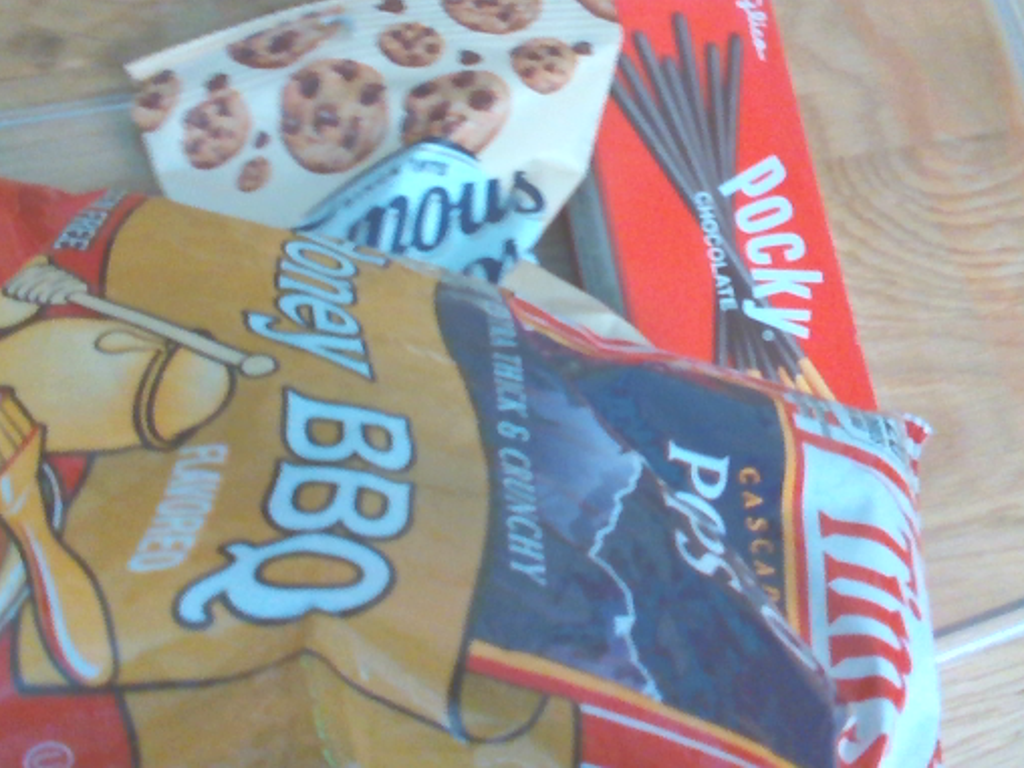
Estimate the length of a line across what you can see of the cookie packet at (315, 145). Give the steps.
Physical size ≈ 11.1 cm
Opposite edges: (152, 161), (598, 119)
Size in pixels = √((598 − 152)² + (161 − 119)²) = 448 px
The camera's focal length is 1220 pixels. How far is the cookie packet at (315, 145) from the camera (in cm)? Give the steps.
Depth = focal length × physical size / size in pixels = 1220 × 11.1 / 448 = 30.2 cm
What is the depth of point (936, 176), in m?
0.380
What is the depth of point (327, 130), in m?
0.301
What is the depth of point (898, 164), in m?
0.377
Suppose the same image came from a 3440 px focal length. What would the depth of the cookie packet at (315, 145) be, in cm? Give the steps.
Depth = focal length × physical size / size in pixels = 3440 × 11.1 / 448 = 85.2 cm
